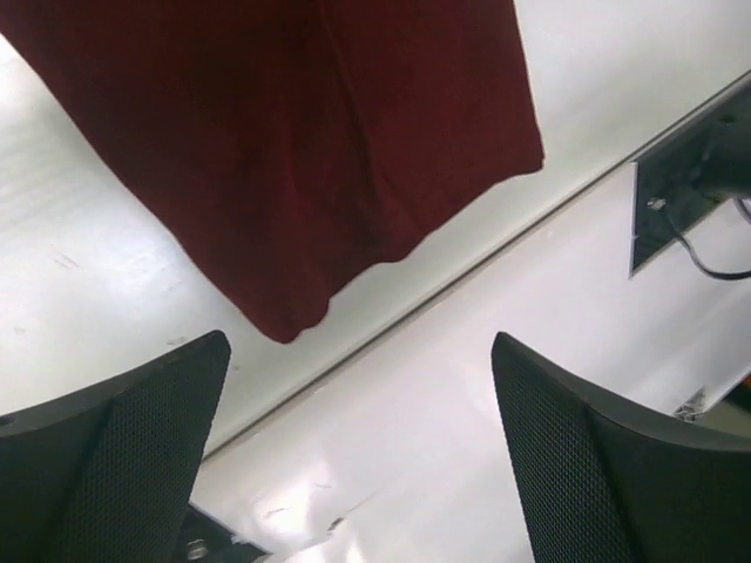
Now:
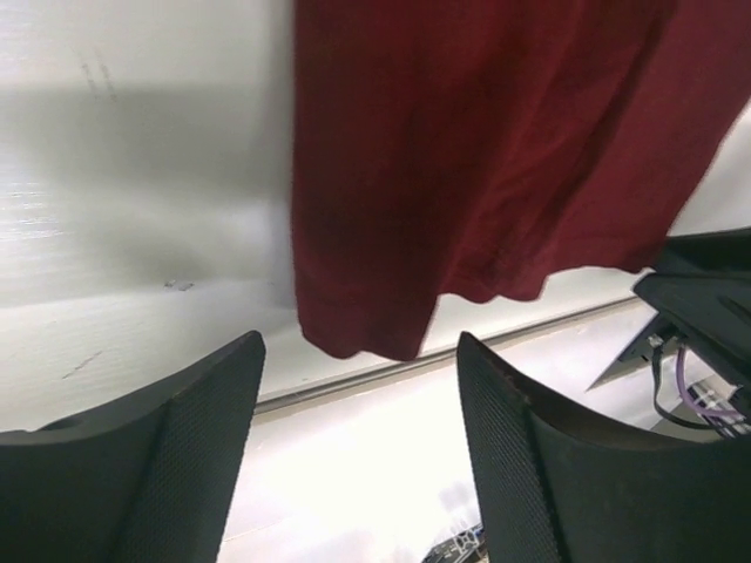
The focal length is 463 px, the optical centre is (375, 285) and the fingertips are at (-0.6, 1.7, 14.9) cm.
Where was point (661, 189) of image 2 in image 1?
[499, 100]
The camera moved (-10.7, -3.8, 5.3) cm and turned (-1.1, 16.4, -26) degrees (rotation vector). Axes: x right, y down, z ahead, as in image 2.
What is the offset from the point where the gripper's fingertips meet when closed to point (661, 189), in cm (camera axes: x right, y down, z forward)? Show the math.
Same point in image 1: (499, 100)
Lens distortion: small
With the camera's turn undone = (499, 100) rotated by (1.1, -16.4, 26) degrees = (435, 142)
Parallax in x = 435 − 661 = -226 px
Pixels from centre = 435 − 375 = 60 px
Depth = (focal length × move right − pixels from centre × move ahead) / parallax = (463 × (-10.7) − 60 × 5.3) / (-226) = (-4954.1 − 318) / (-226) = -5272.1 / (-226) = 23.3 cm
Right of the camera ≈ 14.6 cm
Down from the camera ≈ -4.9 cm
From the fingertips = (right, down, depth) − fingertips = (14.6, -4.9, 23.3) − (-0.6, 1.7, 14.9) = (15.2, -6.6, 8.4) cm
Would the fingertips close on that exact spot? no
